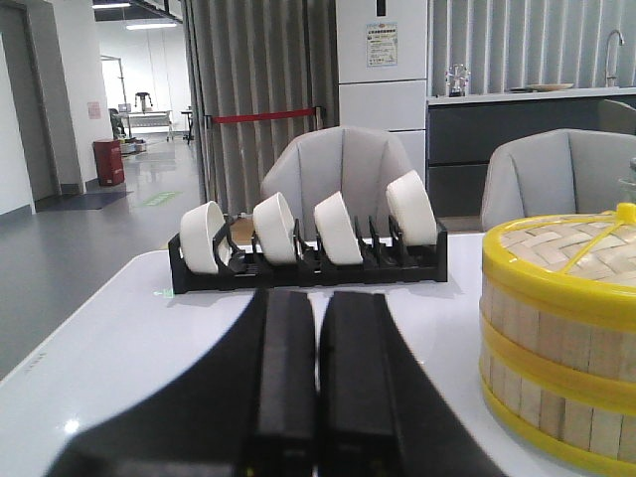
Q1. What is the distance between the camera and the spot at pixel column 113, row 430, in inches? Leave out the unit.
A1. 2.6

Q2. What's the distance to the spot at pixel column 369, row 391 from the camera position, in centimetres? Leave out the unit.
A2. 8.1

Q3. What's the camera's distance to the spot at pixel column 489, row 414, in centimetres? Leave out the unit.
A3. 42.4

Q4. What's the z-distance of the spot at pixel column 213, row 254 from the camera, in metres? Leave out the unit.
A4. 0.708

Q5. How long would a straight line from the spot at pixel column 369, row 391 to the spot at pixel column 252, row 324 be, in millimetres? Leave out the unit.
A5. 28

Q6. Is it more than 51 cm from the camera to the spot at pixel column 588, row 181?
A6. Yes

